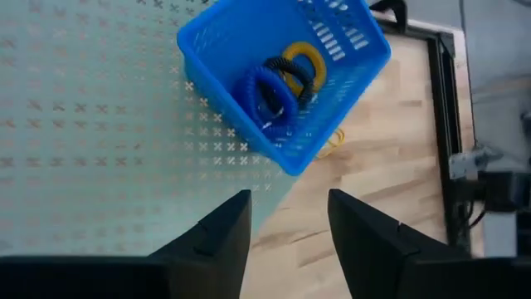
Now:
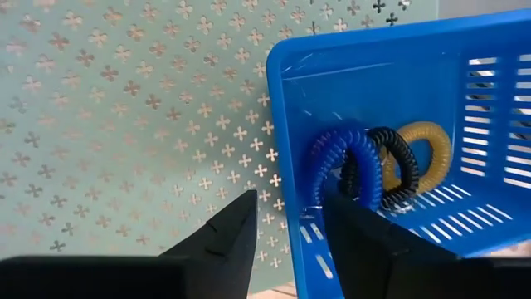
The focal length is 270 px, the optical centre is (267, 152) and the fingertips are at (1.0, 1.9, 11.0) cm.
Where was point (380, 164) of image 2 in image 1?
[283, 80]
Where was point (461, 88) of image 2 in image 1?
[300, 13]
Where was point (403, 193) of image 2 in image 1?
[309, 93]
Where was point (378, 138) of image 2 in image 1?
[273, 65]
